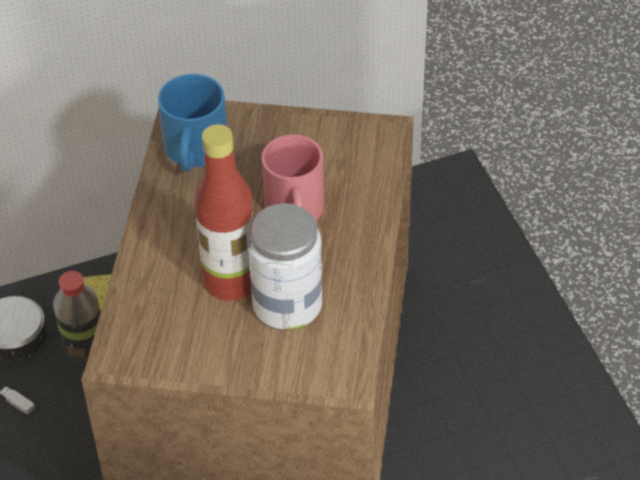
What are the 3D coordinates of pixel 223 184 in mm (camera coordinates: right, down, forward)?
(-99, -57, 1651)

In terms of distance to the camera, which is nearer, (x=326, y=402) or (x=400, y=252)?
(x=326, y=402)

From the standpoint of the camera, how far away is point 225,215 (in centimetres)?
166.9

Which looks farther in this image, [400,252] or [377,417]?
[400,252]

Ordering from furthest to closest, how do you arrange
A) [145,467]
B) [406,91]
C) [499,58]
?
[499,58] > [406,91] > [145,467]

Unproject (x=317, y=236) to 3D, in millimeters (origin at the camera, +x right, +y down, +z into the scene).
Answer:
(-3, -4, 1680)

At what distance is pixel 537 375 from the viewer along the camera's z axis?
2.057 metres

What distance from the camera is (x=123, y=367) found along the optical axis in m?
1.721

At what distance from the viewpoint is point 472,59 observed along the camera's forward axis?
3.399 meters

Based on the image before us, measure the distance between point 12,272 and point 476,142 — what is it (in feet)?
3.731

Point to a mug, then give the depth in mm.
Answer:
(294, 164), 1858 mm

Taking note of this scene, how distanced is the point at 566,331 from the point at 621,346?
2.774ft

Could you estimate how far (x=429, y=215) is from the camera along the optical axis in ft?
7.326

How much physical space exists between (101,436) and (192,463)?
106mm

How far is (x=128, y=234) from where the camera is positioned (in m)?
1.840

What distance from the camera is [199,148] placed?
1.883 meters

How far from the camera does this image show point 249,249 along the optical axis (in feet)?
5.516

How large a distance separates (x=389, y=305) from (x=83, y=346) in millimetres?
400
